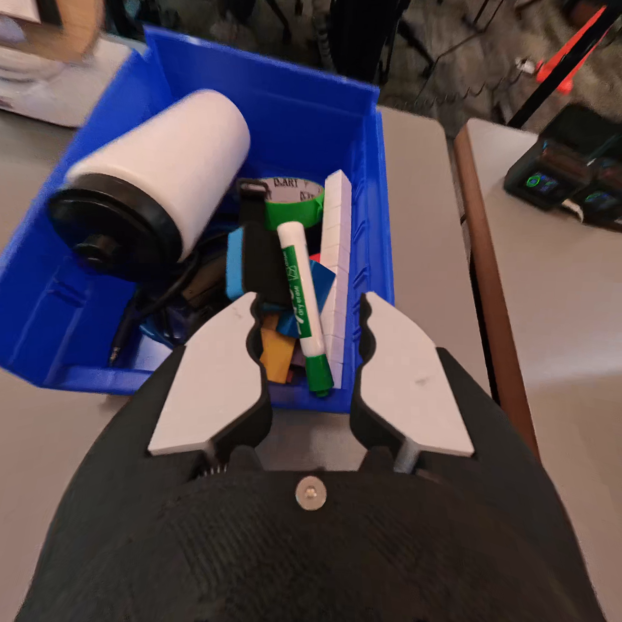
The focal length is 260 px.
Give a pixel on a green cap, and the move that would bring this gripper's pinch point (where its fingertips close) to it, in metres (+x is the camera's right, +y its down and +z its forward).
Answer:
(319, 374), offset (0.005, 0.050, 0.031)

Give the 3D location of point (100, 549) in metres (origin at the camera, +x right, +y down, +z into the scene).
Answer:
(-0.037, 0.042, 0.046)

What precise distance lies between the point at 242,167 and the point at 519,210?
0.374 meters

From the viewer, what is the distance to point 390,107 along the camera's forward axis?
1.639 metres

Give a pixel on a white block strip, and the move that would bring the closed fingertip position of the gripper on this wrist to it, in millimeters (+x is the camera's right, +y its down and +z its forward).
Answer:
[336,252], offset (22, -42, 79)

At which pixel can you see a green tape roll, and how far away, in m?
(293, 205), 0.230 m

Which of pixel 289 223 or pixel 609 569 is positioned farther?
pixel 609 569

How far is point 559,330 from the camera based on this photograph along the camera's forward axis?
296mm

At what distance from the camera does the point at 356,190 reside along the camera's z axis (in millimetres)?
257

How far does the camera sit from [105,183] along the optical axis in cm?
13.4

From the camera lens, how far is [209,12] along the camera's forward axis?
162.1cm

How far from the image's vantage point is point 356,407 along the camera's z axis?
7.3cm

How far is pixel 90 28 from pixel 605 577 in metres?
0.594

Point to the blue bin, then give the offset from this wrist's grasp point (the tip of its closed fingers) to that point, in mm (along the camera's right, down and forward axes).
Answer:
[303, 101], offset (-8, -202, 117)

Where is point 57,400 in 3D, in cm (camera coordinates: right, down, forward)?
(-19.4, 6.9, 19.9)

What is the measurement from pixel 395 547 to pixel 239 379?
0.053 m

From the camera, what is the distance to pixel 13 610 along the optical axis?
156mm

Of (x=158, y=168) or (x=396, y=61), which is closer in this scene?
(x=158, y=168)

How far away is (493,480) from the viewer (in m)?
0.056

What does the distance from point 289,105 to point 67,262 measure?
0.797 ft

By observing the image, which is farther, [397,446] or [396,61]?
[396,61]
